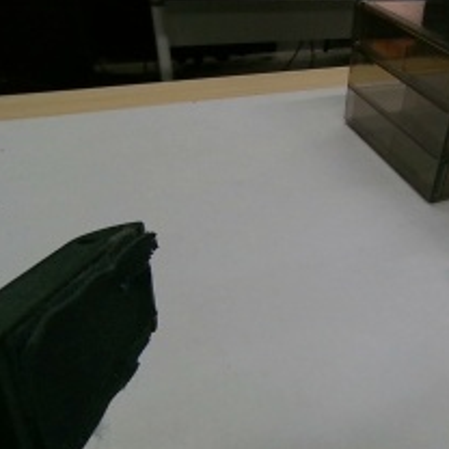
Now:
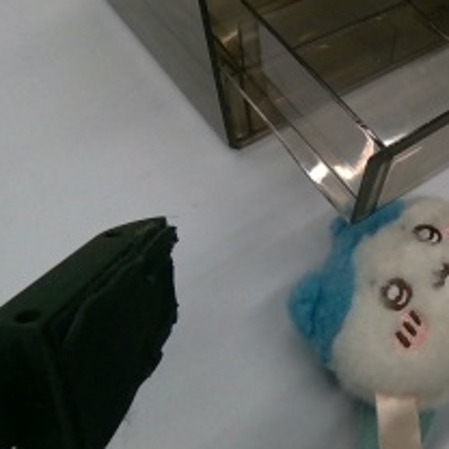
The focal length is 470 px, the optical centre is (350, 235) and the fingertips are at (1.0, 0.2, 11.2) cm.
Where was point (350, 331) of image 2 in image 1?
out of view
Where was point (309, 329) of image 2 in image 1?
out of view
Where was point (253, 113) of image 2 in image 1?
[448, 184]
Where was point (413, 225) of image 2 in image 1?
out of view
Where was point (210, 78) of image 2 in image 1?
[435, 161]
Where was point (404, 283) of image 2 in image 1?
out of view
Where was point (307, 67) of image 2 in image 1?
out of view
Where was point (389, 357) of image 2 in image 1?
out of view
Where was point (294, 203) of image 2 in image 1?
out of view
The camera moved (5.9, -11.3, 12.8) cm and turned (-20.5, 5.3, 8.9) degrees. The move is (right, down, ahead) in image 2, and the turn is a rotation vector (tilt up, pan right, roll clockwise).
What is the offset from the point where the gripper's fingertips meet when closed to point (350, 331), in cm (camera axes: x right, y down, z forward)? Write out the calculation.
Same point in image 1: out of view, so can't triangulate
Depth ≈ 12.1 cm
Right of the camera = (x - centre x) × depth / focal length = (350 - 350) × 12.1 / 470 = 0.0 cm
Down from the camera = (y - centre y) × depth / focal length = (331 - 235) × 12.1 / 470 = 2.5 cm
Offset = (right, down, depth) - fingertips = (0.0, 2.5, 12.1) - (1.0, 0.2, 11.2) = (-1.0, 2.3, 0.9) cm
If I closed now, would that point be between the fingertips? no
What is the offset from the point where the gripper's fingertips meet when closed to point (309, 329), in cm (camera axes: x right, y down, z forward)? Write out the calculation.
Same point in image 1: out of view, so can't triangulate
Depth ≈ 12.7 cm
Right of the camera = (x - centre x) × depth / focal length = (309 - 350) × 12.7 / 470 = -1.1 cm
Down from the camera = (y - centre y) × depth / focal length = (329 - 235) × 12.7 / 470 = 2.5 cm
Offset = (right, down, depth) - fingertips = (-1.1, 2.5, 12.7) - (1.0, 0.2, 11.2) = (-2.1, 2.3, 1.5) cm
If I closed now, would that point be between the fingertips? no
